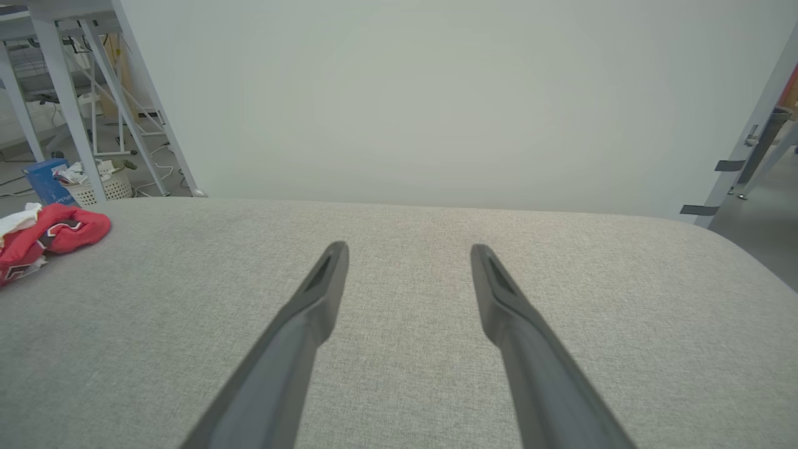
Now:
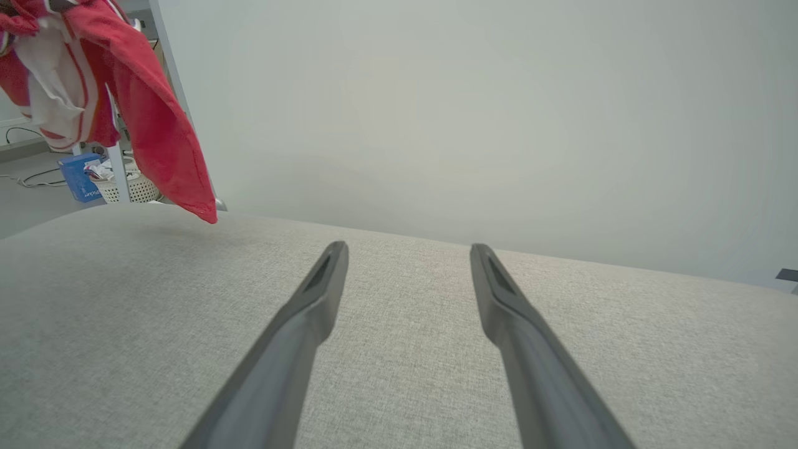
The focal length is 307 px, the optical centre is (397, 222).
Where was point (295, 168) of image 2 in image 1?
[271, 156]
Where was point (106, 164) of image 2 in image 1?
[74, 168]
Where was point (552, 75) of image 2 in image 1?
[484, 62]
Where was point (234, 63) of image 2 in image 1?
[205, 62]
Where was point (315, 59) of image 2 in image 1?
[281, 56]
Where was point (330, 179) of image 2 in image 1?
[304, 163]
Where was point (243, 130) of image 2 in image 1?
[218, 124]
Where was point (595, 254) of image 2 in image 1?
[533, 209]
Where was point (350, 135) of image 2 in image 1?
[319, 122]
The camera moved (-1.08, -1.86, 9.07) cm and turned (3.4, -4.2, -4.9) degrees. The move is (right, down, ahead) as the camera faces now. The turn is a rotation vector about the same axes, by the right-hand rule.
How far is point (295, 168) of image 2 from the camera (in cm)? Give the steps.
Match in image 1: (271, 156)
Lens distortion: small
Without the rotation = (271, 156) rotated by (-3.4, 4.2, 4.9) degrees = (303, 167)
Parallax in x = 303 - 295 = 8 px, too small to triangulate
Depth by eye ~ 64.8 cm
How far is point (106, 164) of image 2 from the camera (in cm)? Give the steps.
Match in image 1: (74, 168)
Lens distortion: too large to triangulate
Depth by eye ~ 130.6 cm
